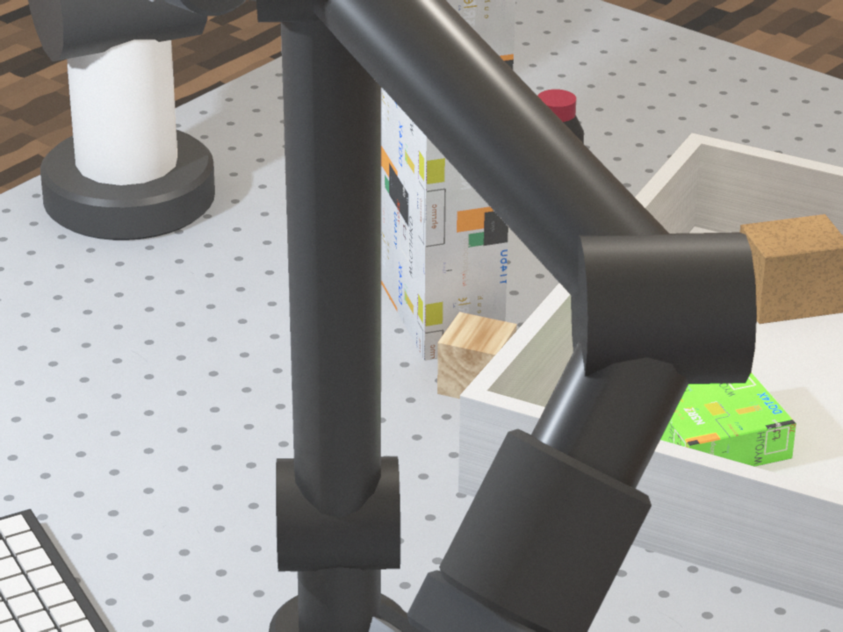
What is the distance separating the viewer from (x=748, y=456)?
1.490 meters

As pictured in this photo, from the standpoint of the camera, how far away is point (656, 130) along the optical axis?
1.907 metres

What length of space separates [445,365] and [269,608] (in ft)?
0.833

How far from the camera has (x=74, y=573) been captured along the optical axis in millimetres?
1403

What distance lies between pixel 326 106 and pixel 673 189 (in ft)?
2.151

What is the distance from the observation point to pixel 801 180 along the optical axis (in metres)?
1.702

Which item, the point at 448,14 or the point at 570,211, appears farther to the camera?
the point at 448,14

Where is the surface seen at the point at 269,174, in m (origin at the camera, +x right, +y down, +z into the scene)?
(-0.122, -0.113, 1.837)

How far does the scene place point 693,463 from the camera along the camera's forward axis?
4.522 ft

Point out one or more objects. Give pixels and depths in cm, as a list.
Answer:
- box (796, 268): 162.7 cm

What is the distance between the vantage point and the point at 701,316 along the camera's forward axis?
2.974 ft

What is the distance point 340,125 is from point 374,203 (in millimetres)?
56

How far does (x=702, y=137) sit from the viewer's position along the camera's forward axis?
173.5cm

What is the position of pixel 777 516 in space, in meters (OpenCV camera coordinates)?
(0.212, 0.119, 1.369)

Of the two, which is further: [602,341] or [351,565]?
[351,565]

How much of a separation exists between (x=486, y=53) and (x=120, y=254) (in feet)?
2.565

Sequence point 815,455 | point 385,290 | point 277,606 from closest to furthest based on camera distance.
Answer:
point 277,606
point 815,455
point 385,290

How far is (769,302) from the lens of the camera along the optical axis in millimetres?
1637
